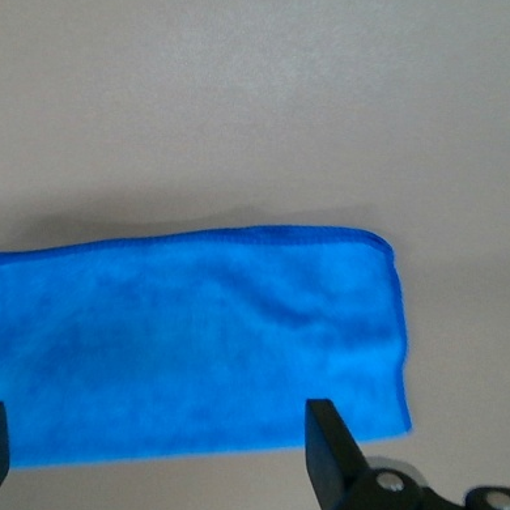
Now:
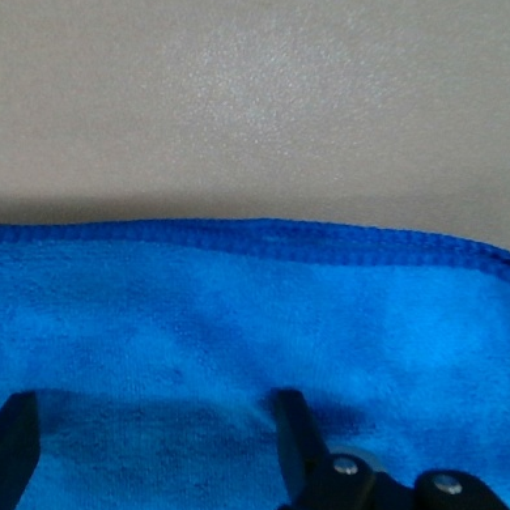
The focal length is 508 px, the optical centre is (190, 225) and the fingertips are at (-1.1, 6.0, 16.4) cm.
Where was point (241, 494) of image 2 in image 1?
[257, 357]
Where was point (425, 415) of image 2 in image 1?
[343, 313]
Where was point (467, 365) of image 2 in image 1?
[362, 288]
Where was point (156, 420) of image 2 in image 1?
[214, 324]
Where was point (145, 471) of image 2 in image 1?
[211, 348]
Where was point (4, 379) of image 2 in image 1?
[141, 310]
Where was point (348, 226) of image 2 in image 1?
[298, 226]
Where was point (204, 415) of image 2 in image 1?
[236, 320]
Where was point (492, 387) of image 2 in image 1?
[375, 298]
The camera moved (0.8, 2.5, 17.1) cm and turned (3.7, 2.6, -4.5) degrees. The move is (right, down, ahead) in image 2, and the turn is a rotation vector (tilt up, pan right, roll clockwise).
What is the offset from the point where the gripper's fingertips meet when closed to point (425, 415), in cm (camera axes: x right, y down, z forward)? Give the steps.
In image 1: (343, 313)
Lens distortion: small
With the camera's turn undone = (343, 313) rotated by (-3.7, -2.6, 4.5) degrees = (312, 357)
Parallax in x = 312 − 425 = -113 px
Pixels from centre = 312 − 190 = 122 px
Depth = (focal length × move right − pixels from centre × move ahead) / parallax = (508 × 0.8 − 122 × 17.1) / (-113) = (406.4 − 2086.2) / (-113) = -1679.8 / (-113) = 14.9 cm
Right of the camera = (x − centre x) × depth / focal length = (425 − 190) × 14.9 / 508 = 6.9 cm
Down from the camera = (y − centre y) × depth / focal length = (415 − 225) × 14.9 / 508 = 5.6 cm
Offset = (right, down, depth) − fingertips = (6.9, 5.6, 14.9) − (-1.1, 6.0, 16.4) = (8.0, -0.4, -1.5) cm
Between the fingers? no
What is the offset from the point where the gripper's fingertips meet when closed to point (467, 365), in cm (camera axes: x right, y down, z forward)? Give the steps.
In image 1: (362, 288)
Lens distortion: small
With the camera's turn undone = (362, 288) rotated by (-3.7, -2.6, 4.5) degrees = (332, 333)
Parallax in x = 332 − 467 = -135 px
Pixels from centre = 332 − 190 = 142 px
Depth = (focal length × move right − pixels from centre × move ahead) / parallax = (508 × 0.8 − 142 × 17.1) / (-135) = (406.4 − 2428.2) / (-135) = -2021.8 / (-135) = 15.0 cm
Right of the camera = (x − centre x) × depth / focal length = (467 − 190) × 15.0 / 508 = 8.2 cm
Down from the camera = (y − centre y) × depth / focal length = (365 − 225) × 15.0 / 508 = 4.1 cm
Offset = (right, down, depth) − fingertips = (8.2, 4.1, 15.0) − (-1.1, 6.0, 16.4) = (9.3, -1.9, -1.4) cm
Between the fingers? no
